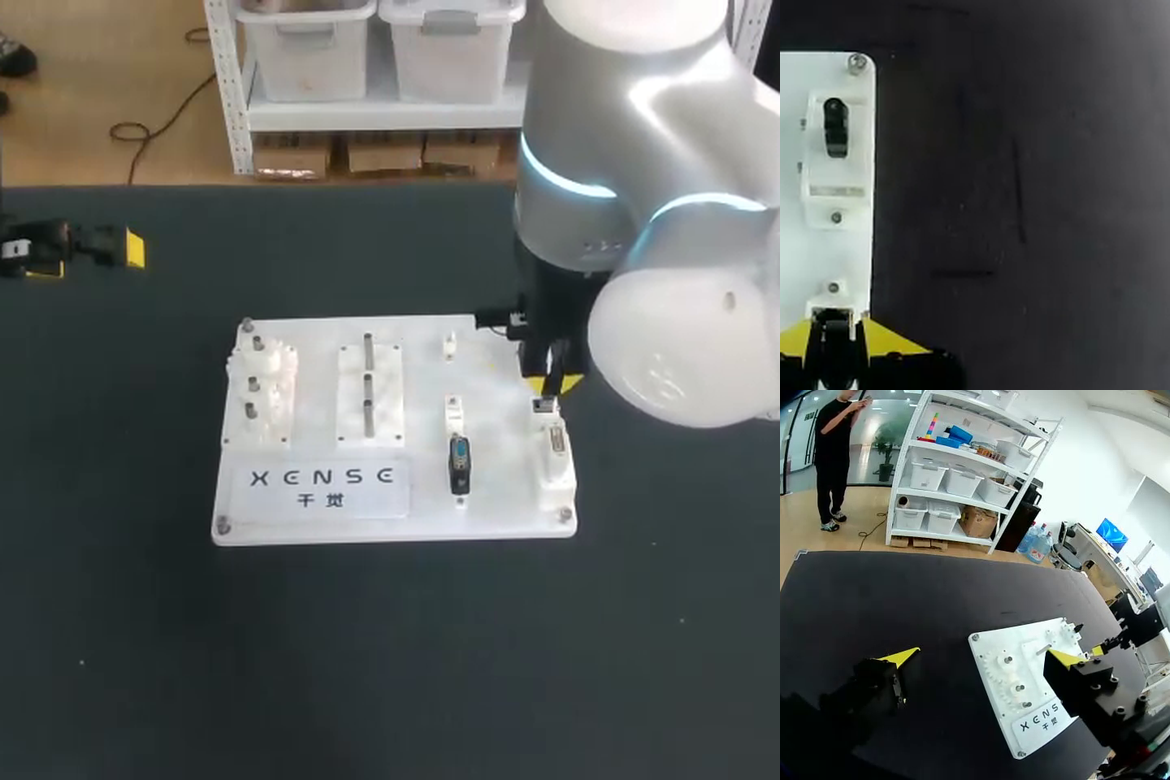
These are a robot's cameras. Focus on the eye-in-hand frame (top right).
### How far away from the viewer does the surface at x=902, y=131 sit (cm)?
~16.9cm.

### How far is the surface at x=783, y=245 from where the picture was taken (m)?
~0.130m.

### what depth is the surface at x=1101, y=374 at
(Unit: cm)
~20.4cm.

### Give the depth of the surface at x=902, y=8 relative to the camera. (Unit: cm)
~18.3cm.

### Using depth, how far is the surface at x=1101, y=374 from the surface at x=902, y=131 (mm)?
~210mm.

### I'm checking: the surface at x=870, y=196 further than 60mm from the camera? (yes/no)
Yes.

